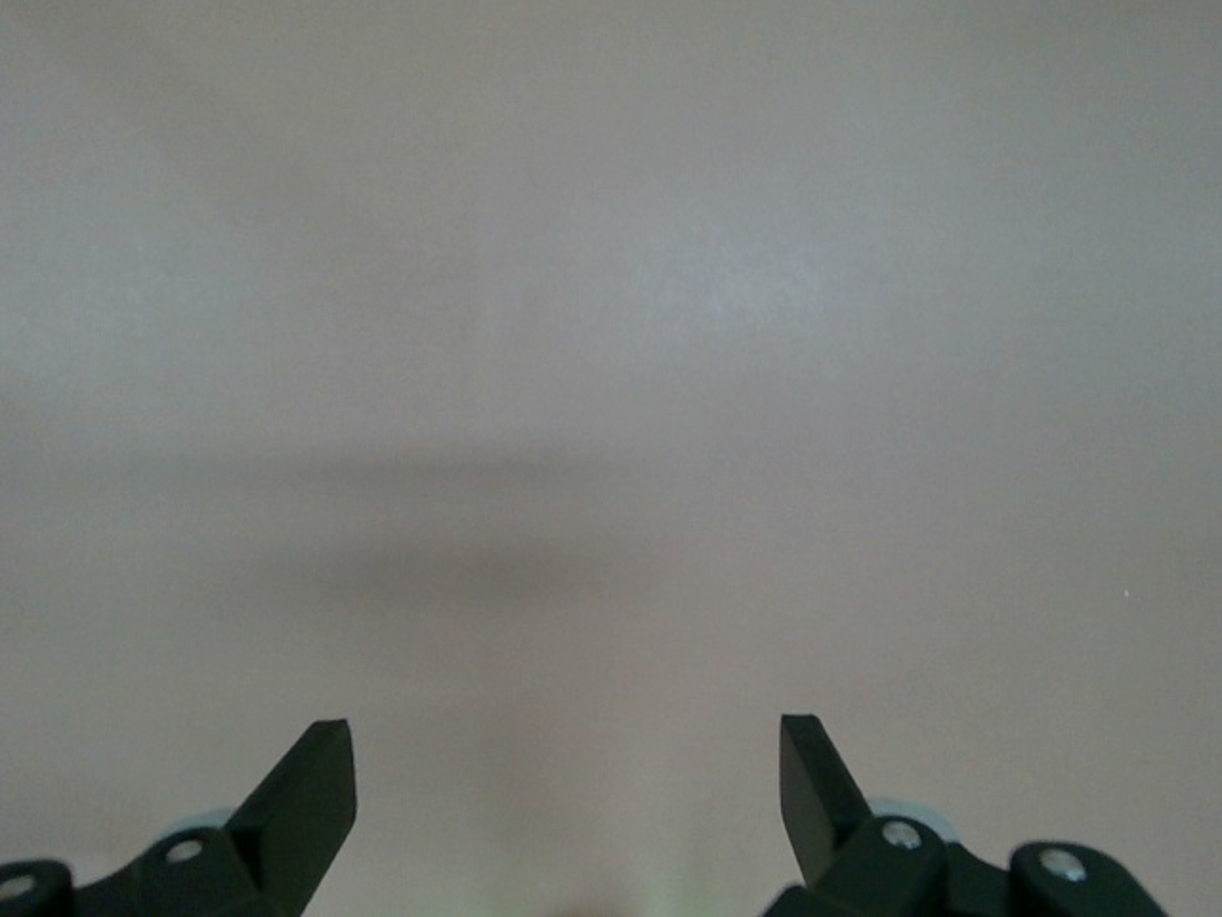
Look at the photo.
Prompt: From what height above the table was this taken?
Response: The camera is at 62.6 cm.

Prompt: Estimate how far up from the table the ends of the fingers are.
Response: The tips are 47.4 cm up.

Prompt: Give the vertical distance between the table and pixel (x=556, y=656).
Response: It's 0.0 cm up.

